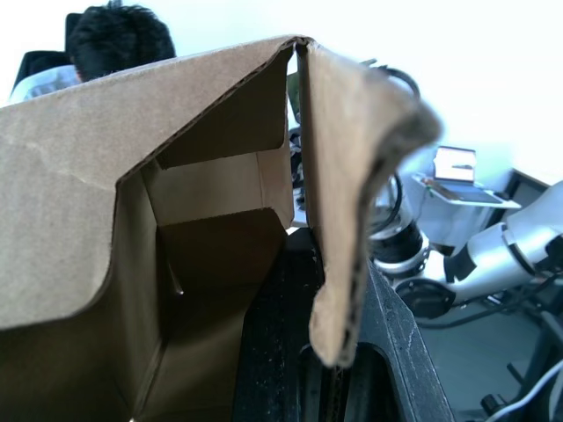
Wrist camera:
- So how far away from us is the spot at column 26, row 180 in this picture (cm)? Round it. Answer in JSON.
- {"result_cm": 5}
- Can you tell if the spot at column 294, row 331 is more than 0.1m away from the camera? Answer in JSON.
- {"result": false}
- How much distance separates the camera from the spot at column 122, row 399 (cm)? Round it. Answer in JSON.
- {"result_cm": 9}
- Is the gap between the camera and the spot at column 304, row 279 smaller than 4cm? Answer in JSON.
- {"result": false}
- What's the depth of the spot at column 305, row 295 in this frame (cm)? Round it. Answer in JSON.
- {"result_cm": 7}
